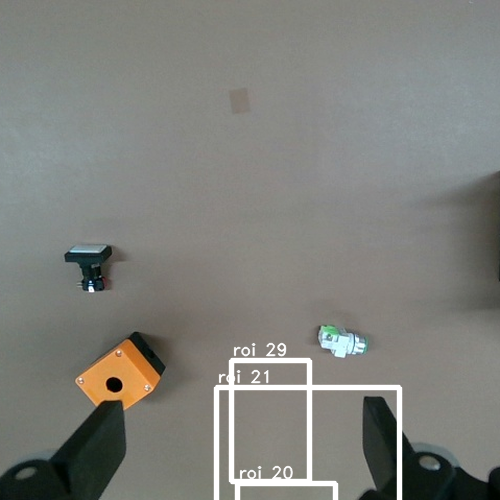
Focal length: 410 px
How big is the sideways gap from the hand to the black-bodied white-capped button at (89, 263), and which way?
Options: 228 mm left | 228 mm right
228 mm left
